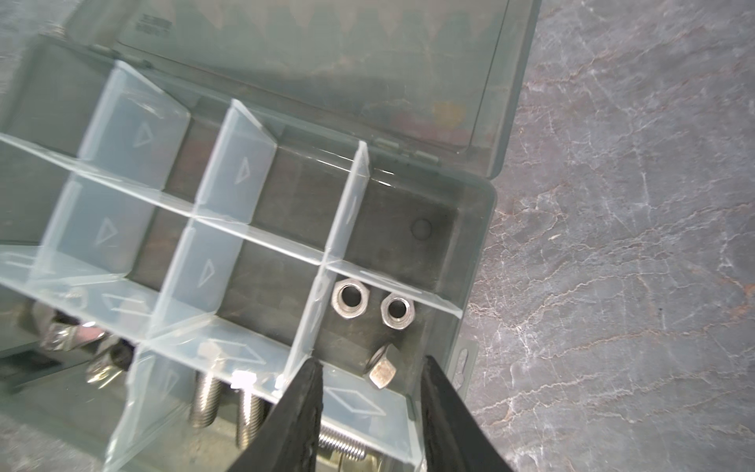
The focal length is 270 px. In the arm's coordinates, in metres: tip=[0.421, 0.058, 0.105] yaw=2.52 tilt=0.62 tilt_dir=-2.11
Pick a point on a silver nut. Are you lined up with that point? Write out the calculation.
Silver nut: pixel (396, 307)
Going straight down, the gripper lands at: (375, 325)
Error right in the picture ~ 0.014 m
Error up in the picture ~ 0.011 m
Picture right, in the arm's axes = (cos(yaw), sin(yaw)) = (cos(2.52), sin(2.52)) = (-0.813, 0.582)
Picture up, in the arm's axes = (-sin(yaw), cos(yaw)) = (-0.582, -0.813)
Move = error right * picture right + error up * picture up = 0.014 * (-0.813, 0.582) + 0.011 * (-0.582, -0.813) = (-0.018, -0.001) m
New position = tip + move = (0.421, 0.058) + (-0.018, -0.001) = (0.403, 0.057) m
Distance to move = sqrt((-0.018)**2 + (-0.001)**2) = 0.018 m
Lined up (within 0.02 m)? 0.018 < 0.02, so yes
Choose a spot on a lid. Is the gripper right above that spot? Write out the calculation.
Lid: pixel (402, 72)
Going straight down, the gripper lands at: (375, 325)
Error right in the picture ~ 0.021 m
Error up in the picture ~ 0.171 m
Picture right, in the arm's axes = (cos(yaw), sin(yaw)) = (cos(2.52), sin(2.52)) = (-0.813, 0.582)
Picture up, in the arm's axes = (-sin(yaw), cos(yaw)) = (-0.582, -0.813)
Move = error right * picture right + error up * picture up = 0.021 * (-0.813, 0.582) + 0.171 * (-0.582, -0.813) = (-0.117, -0.127) m
New position = tip + move = (0.421, 0.058) + (-0.117, -0.127) = (0.304, -0.069) m
Distance to move = sqrt((-0.117)**2 + (-0.127)**2) = 0.173 m
Lined up (within 0.02 m)? 0.173 >= 0.02, so no
